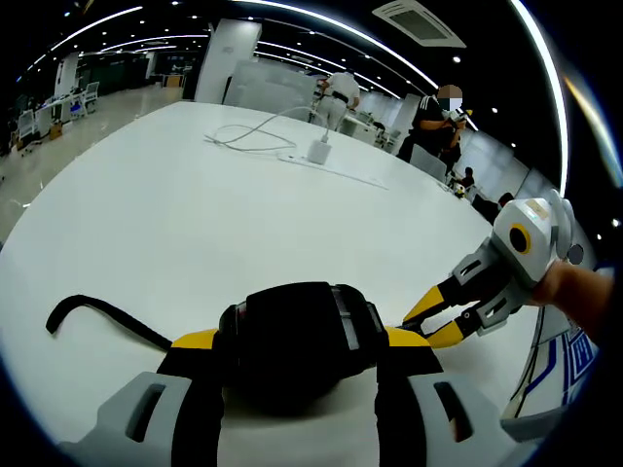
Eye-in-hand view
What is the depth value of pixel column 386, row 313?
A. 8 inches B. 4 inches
A
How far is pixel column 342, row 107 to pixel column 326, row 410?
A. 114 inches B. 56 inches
A
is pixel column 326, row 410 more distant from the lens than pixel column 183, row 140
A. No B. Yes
A
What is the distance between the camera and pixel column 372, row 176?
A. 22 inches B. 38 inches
A
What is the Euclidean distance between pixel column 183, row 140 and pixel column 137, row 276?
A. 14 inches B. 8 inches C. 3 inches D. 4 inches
A
